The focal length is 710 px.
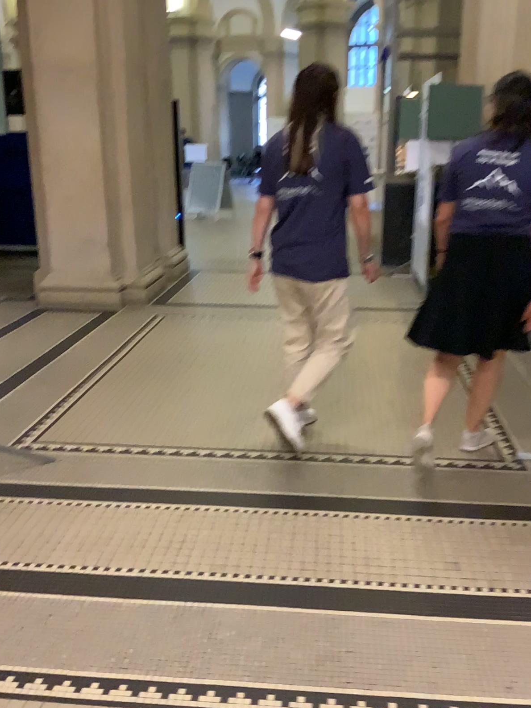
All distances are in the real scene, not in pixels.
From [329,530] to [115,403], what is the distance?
5.33 ft

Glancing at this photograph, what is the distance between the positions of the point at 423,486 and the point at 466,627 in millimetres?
871

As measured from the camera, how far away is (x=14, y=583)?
2317 mm

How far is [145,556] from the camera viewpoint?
2.47m

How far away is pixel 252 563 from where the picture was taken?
242 centimetres

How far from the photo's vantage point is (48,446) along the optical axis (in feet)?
10.9

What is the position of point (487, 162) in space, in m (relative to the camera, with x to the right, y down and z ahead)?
(0.88, -0.76, 2.78)

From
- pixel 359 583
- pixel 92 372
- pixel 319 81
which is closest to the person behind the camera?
pixel 359 583

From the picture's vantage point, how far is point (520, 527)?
263 centimetres

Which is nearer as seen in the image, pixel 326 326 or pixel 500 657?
pixel 500 657

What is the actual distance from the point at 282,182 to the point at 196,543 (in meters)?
1.57

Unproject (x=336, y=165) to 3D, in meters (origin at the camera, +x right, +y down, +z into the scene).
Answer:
(0.30, -0.79, 2.95)

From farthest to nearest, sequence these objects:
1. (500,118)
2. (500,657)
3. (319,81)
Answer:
(319,81) → (500,118) → (500,657)

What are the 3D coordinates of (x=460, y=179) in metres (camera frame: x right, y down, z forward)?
(0.80, -0.72, 2.90)

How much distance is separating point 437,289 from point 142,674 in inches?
73.6

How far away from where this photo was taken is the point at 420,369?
14.2ft

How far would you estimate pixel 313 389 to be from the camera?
3.98m

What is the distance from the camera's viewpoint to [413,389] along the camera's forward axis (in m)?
3.99

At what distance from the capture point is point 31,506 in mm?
2815

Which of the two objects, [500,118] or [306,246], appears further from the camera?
[306,246]

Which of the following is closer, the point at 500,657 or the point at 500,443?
the point at 500,657

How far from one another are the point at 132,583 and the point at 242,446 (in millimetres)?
1093

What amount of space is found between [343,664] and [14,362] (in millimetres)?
3184
